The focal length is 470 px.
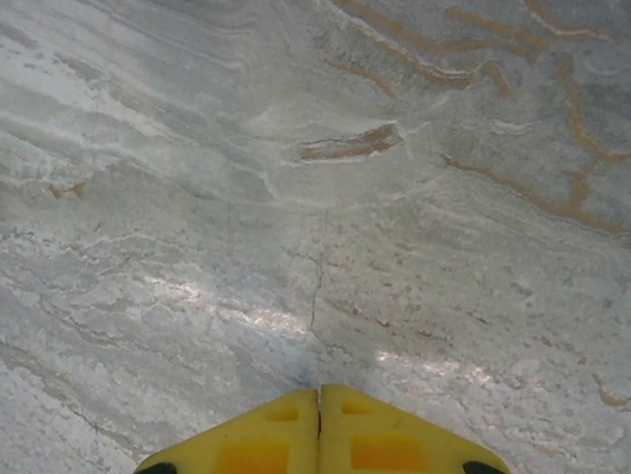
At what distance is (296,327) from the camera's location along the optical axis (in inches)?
4.95

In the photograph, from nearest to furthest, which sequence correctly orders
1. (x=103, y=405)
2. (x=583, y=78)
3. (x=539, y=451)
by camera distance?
1. (x=583, y=78)
2. (x=539, y=451)
3. (x=103, y=405)

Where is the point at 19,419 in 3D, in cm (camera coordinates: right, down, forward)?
(-9.9, 6.1, 15.4)

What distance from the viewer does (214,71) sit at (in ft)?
0.38

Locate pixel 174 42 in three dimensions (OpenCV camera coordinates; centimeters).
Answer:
(-3.5, -4.9, 11.6)

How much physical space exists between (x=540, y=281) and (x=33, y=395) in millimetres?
156

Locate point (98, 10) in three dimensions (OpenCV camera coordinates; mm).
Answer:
(-55, -58, 118)

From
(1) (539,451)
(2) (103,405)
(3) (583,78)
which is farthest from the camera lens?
(2) (103,405)

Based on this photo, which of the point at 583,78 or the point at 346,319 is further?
the point at 346,319

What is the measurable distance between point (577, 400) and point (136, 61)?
0.14 metres

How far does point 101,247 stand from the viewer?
133 millimetres

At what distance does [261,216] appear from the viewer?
0.396 feet

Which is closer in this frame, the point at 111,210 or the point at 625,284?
the point at 625,284

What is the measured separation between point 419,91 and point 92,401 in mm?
133

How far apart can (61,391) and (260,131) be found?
0.11 metres

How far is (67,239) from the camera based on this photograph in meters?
0.13

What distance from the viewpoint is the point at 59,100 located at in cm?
12.5

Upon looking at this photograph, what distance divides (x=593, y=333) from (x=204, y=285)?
9.9 centimetres

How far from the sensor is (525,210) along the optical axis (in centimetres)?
10.7

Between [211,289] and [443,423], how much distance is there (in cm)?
7.2

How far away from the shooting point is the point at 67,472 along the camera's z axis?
0.15m

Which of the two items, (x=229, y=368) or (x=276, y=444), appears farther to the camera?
(x=229, y=368)

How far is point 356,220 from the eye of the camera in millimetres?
116
